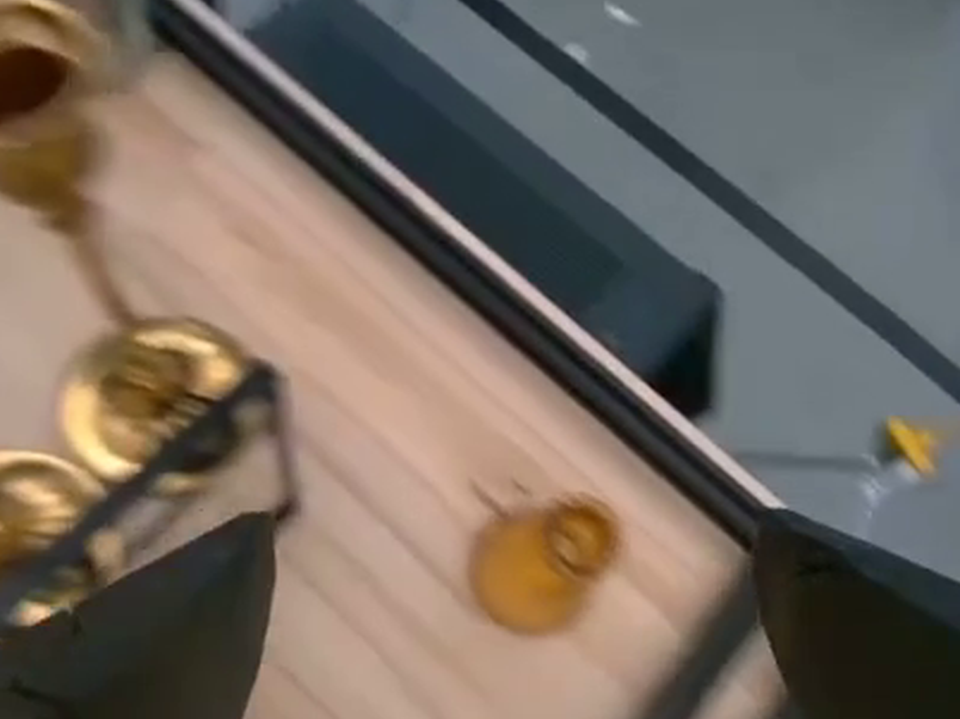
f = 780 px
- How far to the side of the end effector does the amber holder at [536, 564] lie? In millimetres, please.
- Right: 32 mm.
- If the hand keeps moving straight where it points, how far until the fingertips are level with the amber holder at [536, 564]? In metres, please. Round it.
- 0.22 m.
